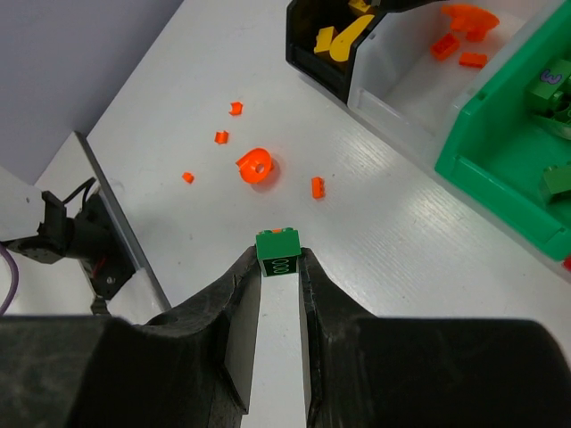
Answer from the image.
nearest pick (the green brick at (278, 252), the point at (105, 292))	The green brick at (278, 252).
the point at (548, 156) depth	0.30 m.
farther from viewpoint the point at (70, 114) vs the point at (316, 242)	The point at (70, 114).
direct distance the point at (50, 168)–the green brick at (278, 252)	0.81 m.
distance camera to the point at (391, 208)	0.36 m.
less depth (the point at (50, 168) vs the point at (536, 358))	The point at (536, 358).
